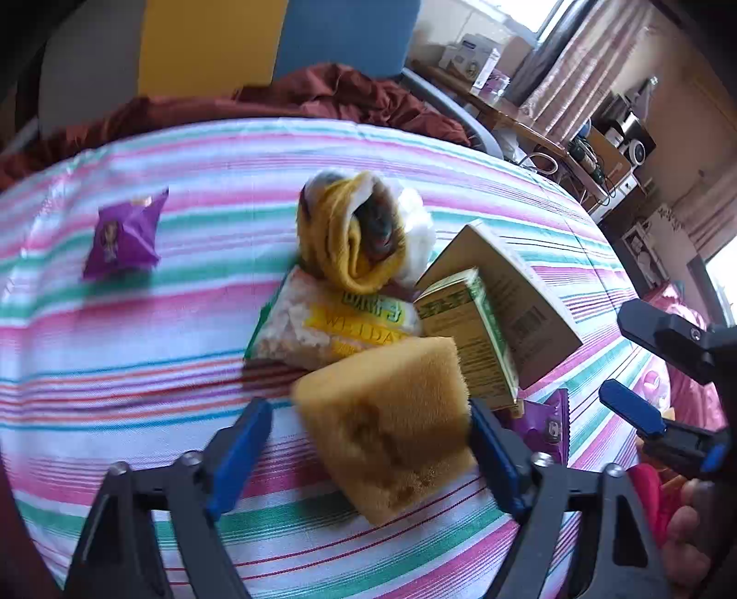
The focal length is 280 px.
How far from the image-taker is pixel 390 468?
94 mm

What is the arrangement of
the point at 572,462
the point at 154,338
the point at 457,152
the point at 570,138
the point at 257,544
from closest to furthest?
the point at 257,544, the point at 154,338, the point at 572,462, the point at 457,152, the point at 570,138

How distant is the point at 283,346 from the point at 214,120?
0.284 metres

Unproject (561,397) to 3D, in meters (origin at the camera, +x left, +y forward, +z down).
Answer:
(-0.128, 0.148, 0.050)

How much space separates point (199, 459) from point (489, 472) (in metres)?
0.093

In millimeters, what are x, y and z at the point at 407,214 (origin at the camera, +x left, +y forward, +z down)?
(-24, 159, -64)

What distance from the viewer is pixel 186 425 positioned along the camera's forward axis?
10.4cm

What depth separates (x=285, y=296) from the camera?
131mm

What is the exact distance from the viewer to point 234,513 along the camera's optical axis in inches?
3.67

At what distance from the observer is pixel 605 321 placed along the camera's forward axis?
27.3 centimetres

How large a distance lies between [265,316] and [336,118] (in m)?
0.385

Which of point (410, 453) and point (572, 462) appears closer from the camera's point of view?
point (410, 453)

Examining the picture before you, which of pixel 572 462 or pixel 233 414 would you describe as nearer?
pixel 233 414

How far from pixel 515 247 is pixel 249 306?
0.847 ft

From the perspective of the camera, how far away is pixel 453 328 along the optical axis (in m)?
0.126

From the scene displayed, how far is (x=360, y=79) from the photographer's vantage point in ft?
1.196

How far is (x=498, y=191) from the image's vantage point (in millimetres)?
311
